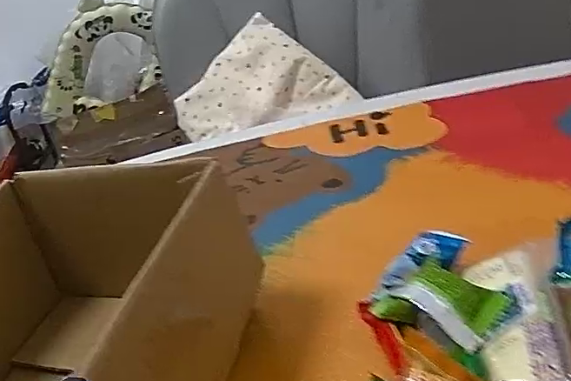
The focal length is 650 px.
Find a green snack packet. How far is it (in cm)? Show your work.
Location: (468, 310)
Opposite edges: (417, 271), (499, 328)
Span in the image = sqrt((499 - 417)^2 + (328 - 271)^2) = 100 px
Real span: about 5.0 cm
Distance = focal length * real span / span in the image = 650 * 5.0 / 100 = 32.5 cm
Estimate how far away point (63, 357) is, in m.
0.382
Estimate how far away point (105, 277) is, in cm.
41.9
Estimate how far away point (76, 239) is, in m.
0.407
